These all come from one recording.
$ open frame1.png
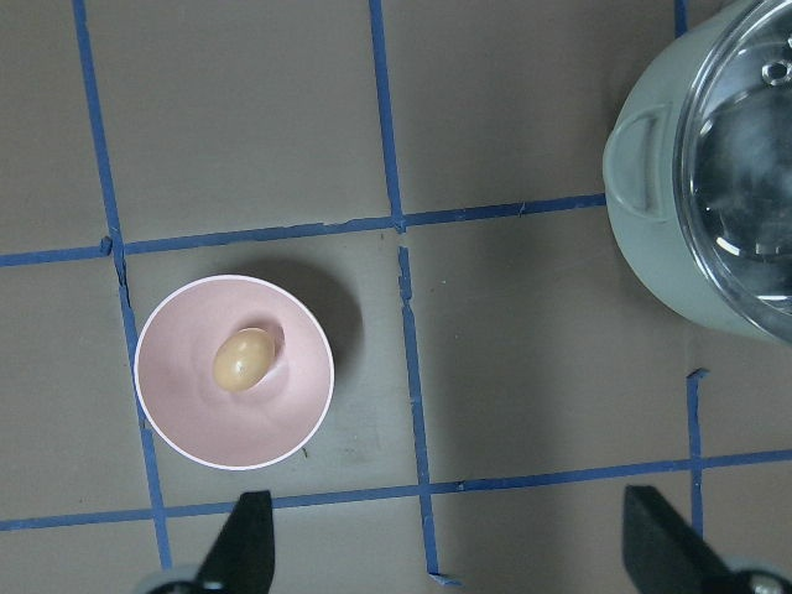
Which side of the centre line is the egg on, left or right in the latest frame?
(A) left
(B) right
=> (A) left
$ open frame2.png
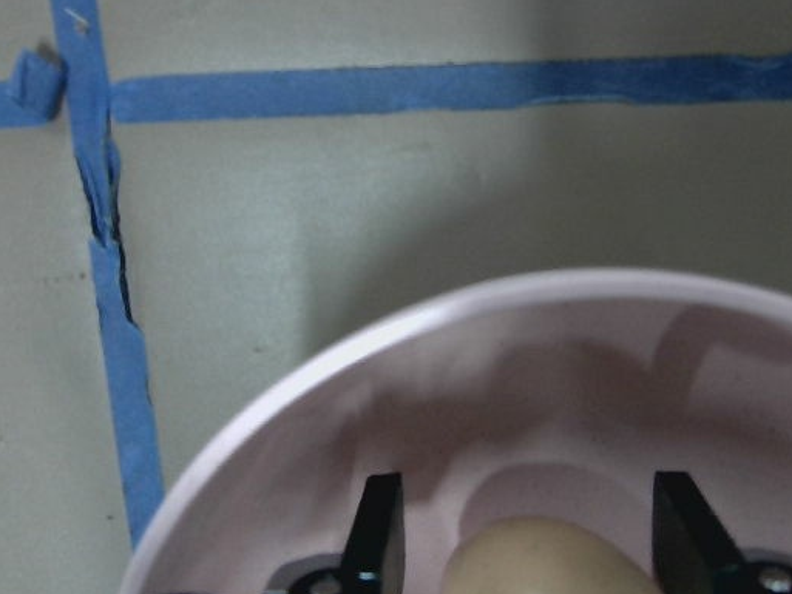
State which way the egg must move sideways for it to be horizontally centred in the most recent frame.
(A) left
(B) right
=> (A) left
